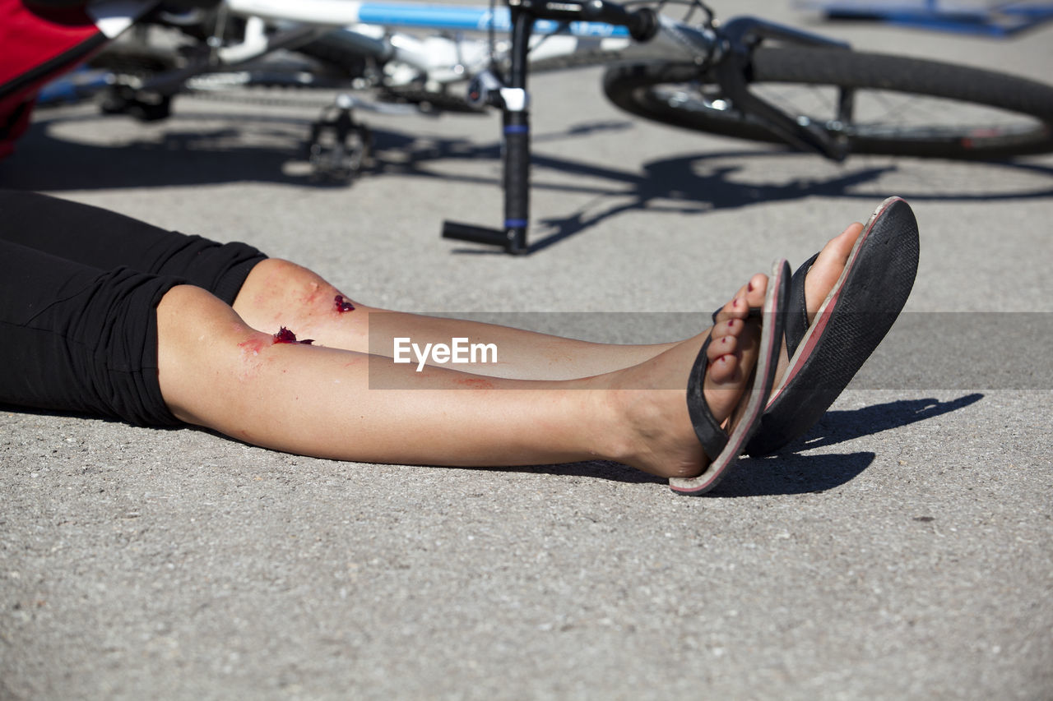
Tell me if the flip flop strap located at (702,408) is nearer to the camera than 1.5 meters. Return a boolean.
True
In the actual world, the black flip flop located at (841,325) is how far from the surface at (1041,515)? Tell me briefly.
It comes to 0.25 meters.
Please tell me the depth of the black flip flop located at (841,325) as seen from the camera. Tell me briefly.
Somewhere near 1.25 meters.
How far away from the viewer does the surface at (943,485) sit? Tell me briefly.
1.33 meters.
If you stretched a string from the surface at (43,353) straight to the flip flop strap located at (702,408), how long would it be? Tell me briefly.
Straight line: 0.60 meters.
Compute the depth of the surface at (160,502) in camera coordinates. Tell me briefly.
It's about 1.30 meters away.
